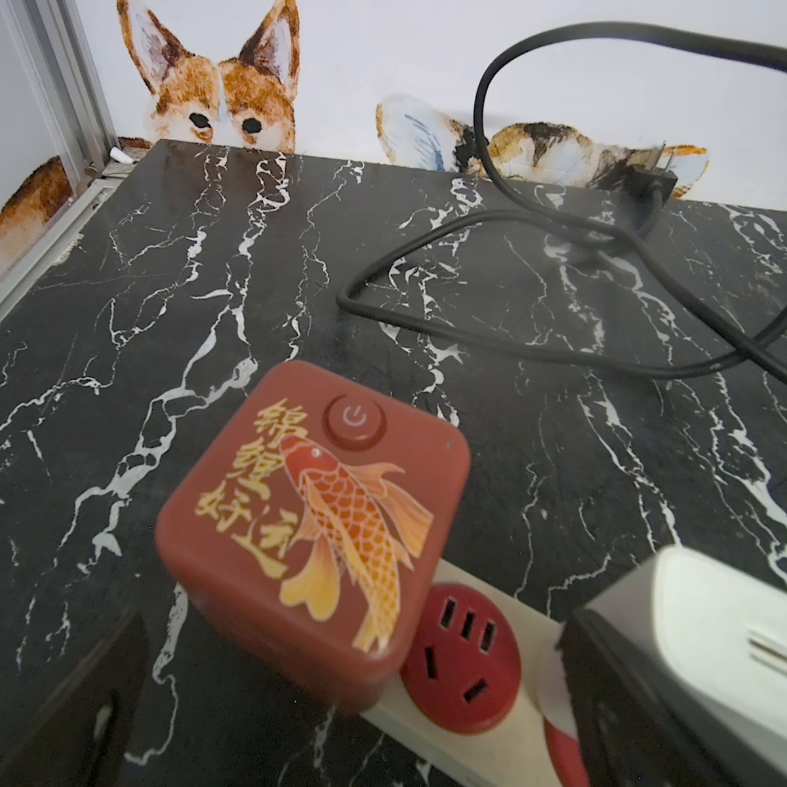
[request] My fingers need to get to the beige power strip seen at (498,758). Left or right, up or down, forward or back, by how much each in cm? Roughly is fine.
[reply] Right: 4 cm / down: 5 cm / forward: 0 cm.
